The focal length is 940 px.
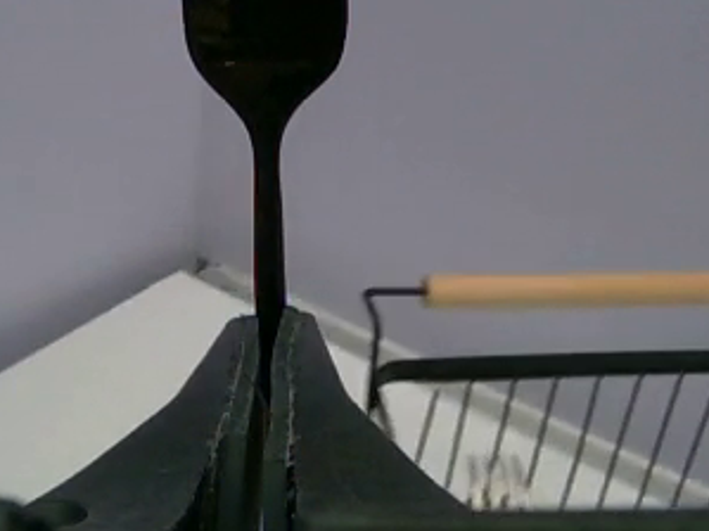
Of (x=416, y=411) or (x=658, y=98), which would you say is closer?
(x=658, y=98)

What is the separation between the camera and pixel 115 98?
0.707m

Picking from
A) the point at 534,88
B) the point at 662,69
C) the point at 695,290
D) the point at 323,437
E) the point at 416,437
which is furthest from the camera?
the point at 416,437

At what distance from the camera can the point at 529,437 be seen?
0.680 metres

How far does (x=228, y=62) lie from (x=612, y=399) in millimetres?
585

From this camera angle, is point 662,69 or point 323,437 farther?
point 662,69

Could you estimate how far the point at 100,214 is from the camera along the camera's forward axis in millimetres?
744

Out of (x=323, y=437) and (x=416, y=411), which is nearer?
(x=323, y=437)

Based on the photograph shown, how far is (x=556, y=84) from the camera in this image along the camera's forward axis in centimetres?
61.4

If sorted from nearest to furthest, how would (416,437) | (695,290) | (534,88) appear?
(695,290), (534,88), (416,437)

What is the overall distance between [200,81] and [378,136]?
0.587 ft

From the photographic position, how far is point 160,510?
0.246ft

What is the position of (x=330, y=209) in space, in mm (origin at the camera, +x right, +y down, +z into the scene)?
(-20, -46, 760)

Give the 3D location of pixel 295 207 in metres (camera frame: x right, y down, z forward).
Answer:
(-0.050, -0.049, 0.780)

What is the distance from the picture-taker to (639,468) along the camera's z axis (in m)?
0.661

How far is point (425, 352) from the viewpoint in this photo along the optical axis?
764mm

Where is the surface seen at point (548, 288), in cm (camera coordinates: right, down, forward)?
(10.2, 1.1, 50.0)

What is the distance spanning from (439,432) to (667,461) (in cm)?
15.5

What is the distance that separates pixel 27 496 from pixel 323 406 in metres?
0.536

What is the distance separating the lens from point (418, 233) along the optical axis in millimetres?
722

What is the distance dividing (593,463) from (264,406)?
1.956 ft

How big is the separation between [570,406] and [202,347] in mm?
280

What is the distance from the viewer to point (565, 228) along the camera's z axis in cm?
65.3
